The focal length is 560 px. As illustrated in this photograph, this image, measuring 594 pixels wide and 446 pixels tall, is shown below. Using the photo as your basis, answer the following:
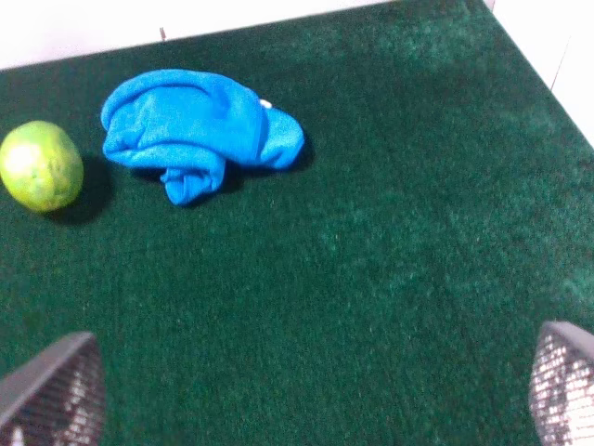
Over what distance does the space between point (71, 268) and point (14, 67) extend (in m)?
0.303

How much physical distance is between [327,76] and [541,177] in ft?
0.770

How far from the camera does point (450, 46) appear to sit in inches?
23.68

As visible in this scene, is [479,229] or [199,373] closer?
[199,373]

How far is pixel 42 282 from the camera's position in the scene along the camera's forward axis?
45.4 centimetres

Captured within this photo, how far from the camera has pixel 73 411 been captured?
0.099 m

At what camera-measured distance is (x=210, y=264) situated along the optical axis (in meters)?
0.454

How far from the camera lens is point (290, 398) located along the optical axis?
0.383 meters

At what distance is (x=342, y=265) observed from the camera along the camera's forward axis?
17.51 inches

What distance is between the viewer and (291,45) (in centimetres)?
62.2

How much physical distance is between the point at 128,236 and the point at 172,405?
157 mm

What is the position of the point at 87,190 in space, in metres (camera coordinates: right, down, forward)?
(-0.188, -0.032, 0.511)

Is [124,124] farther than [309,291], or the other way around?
[124,124]

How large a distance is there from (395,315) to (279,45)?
0.349m

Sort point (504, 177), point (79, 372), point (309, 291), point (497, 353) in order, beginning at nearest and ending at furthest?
point (79, 372) → point (497, 353) → point (309, 291) → point (504, 177)

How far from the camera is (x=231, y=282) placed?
1.451 ft

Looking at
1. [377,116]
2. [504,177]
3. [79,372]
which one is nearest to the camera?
[79,372]

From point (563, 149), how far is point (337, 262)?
0.768 ft

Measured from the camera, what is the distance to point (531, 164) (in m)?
0.495

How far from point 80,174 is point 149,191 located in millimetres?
60

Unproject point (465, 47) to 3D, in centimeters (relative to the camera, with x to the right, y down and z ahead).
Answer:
(18.0, -18.9, 59.9)

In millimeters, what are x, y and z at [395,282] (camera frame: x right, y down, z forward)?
(78, 43, 432)
